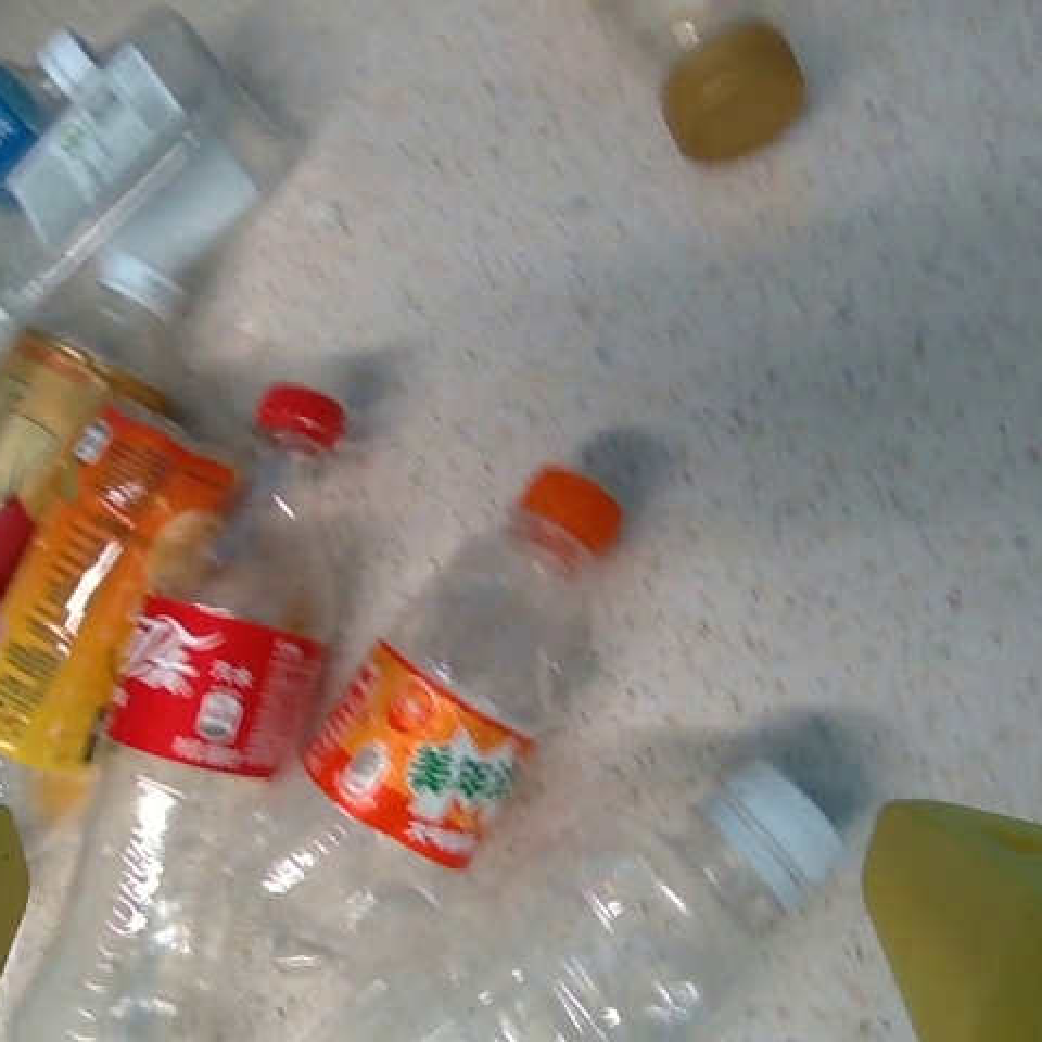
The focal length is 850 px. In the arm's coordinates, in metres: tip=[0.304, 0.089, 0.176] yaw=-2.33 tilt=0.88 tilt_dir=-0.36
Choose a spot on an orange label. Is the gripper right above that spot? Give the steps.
Orange label: pixel (137, 509)
Going straight down, the gripper lands at: (675, 830)
Gap right in the picture ≈ -0.163 m
Gap up in the picture ≈ 0.103 m
Picture right, in the arm's axes = (cos(yaw), sin(yaw)) = (cos(-2.33), sin(-2.33)) = (-0.688, -0.725)
Picture up, in the arm's axes = (-sin(yaw), cos(yaw)) = (0.725, -0.688)
Move = gap right × picture right + gap up × picture up = -0.163 × (-0.688, -0.725) + 0.103 × (0.725, -0.688) = (0.187, 0.047) m
Target = tip + move = (0.304, 0.089) + (0.187, 0.047) = (0.491, 0.136) m
Length of the move = √(0.187² + 0.047²) = 0.193 m
Lined up (within 0.02 m)? 0.193 ≥ 0.02, so no
